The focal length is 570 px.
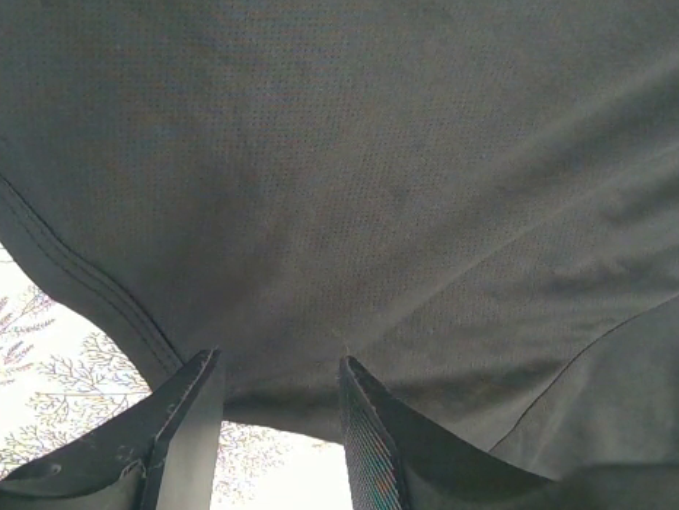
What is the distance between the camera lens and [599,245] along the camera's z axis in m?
0.221

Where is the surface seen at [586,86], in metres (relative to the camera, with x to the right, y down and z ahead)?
(0.076, -0.052, 0.188)

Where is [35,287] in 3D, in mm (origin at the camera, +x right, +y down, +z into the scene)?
(-91, 10, 163)

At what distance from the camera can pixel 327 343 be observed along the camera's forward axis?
0.205 m

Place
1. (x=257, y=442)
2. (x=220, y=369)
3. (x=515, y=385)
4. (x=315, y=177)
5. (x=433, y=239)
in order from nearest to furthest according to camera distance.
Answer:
(x=220, y=369), (x=315, y=177), (x=433, y=239), (x=257, y=442), (x=515, y=385)

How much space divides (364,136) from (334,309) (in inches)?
2.38

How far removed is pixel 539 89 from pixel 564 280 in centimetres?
7.6

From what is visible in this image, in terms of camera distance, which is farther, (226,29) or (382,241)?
(382,241)

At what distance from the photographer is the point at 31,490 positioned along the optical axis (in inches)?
2.33

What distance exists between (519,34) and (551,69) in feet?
0.053

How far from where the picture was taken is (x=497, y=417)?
0.825ft

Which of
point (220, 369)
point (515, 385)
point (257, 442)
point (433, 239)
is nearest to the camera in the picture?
point (220, 369)

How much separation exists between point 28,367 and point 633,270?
0.224 meters

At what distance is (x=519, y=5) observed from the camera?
0.169 m

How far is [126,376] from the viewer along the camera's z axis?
0.612ft

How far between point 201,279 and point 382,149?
0.069m

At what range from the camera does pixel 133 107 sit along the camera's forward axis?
0.149m

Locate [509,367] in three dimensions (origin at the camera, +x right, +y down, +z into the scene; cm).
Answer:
(6.9, 4.6, 23.8)

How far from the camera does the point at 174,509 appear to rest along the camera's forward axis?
84 millimetres

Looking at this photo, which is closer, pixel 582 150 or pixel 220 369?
pixel 220 369

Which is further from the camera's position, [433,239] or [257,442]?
[257,442]

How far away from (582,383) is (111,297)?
20.0 cm

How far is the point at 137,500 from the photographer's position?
71 millimetres
